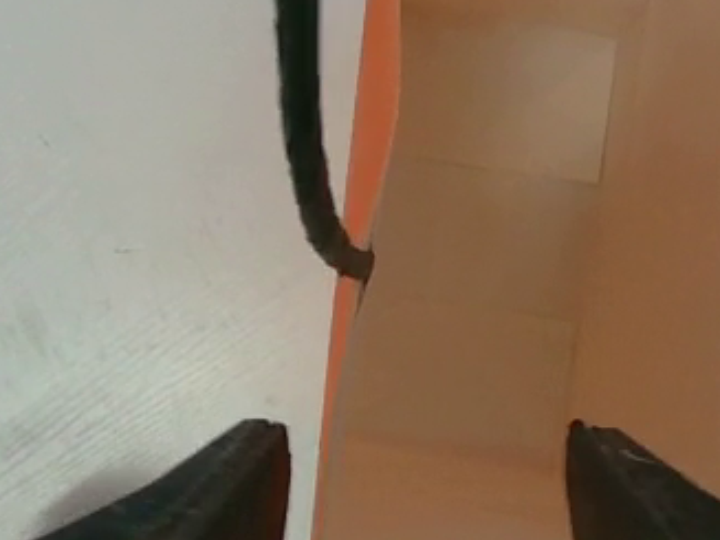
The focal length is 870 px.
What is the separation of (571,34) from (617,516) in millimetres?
339

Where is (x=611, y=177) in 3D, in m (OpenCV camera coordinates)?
(0.123, -0.045, 0.416)

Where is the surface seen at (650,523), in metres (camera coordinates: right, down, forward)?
(0.032, 0.028, 0.092)

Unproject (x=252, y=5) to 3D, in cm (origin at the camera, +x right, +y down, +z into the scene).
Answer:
(-5.0, -12.4, 41.4)

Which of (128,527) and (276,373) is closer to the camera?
(128,527)

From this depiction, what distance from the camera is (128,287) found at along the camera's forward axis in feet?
1.338

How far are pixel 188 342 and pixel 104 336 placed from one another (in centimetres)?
3.8

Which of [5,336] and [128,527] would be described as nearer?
[128,527]

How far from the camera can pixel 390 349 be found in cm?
41.0

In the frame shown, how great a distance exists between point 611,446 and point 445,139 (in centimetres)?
30.5

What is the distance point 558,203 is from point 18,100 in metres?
0.257

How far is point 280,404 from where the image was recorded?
40.6 centimetres

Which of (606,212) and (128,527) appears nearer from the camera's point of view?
(128,527)

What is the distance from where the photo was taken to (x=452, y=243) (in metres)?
0.413

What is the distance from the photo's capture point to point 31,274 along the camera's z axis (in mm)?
408

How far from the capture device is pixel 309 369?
407 millimetres

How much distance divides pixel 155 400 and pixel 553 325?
0.190 m

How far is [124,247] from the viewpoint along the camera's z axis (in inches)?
16.09

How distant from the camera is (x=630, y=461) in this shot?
0.113 m

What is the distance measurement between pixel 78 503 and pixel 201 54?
0.215 meters

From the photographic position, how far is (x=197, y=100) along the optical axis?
1.350 ft
